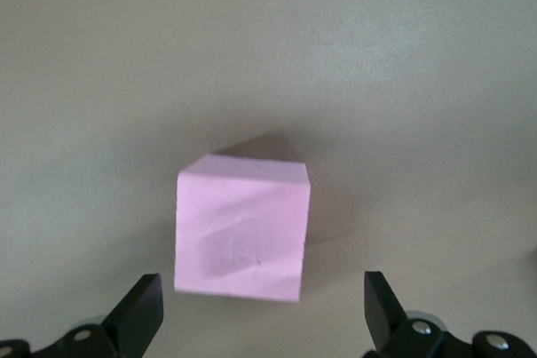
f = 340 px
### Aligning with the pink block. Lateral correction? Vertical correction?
0.4 inches left, then 1.2 inches up

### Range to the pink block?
Approx. 6.5 inches

